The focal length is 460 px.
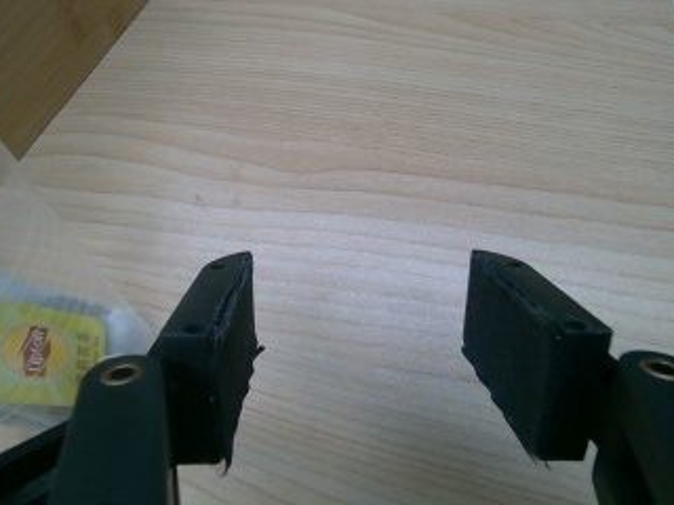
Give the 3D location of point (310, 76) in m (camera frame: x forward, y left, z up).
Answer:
(0.214, 0.013, 0.083)

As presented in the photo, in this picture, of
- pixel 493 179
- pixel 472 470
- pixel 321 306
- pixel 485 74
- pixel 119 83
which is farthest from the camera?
pixel 119 83

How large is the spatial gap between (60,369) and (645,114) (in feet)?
0.733

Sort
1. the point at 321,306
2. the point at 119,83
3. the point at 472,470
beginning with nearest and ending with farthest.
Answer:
the point at 472,470 → the point at 321,306 → the point at 119,83

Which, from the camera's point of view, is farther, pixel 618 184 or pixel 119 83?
pixel 119 83

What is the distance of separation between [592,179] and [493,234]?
45 mm

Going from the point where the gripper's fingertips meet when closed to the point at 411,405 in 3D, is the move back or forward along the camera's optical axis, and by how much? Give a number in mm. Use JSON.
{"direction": "forward", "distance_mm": 21}

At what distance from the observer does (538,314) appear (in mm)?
75

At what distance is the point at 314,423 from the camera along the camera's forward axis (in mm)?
133

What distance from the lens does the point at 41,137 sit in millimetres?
208

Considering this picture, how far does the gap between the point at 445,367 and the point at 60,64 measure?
21.9cm

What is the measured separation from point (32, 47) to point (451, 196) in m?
0.193

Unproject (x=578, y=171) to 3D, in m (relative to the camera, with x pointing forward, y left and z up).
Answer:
(0.173, -0.089, 0.030)

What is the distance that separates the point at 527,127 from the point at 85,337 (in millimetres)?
177

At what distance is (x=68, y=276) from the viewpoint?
0.166m

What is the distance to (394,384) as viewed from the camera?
137 mm

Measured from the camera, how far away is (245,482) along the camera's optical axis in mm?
126

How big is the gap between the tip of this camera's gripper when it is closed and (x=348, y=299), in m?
0.041

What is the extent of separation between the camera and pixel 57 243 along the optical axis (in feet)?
0.572

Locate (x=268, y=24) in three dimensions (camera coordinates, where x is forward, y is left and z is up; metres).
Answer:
(0.241, 0.036, 0.121)

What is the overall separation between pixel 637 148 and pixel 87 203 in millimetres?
217

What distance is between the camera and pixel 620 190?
0.166 meters

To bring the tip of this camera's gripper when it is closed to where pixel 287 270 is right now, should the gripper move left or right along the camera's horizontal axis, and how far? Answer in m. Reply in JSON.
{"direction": "left", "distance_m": 0.022}

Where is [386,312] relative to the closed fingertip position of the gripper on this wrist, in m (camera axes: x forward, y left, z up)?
(0.037, -0.011, -0.013)

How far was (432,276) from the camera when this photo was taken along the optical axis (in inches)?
6.10

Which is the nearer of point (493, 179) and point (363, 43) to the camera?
point (493, 179)

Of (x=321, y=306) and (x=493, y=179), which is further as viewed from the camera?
(x=493, y=179)
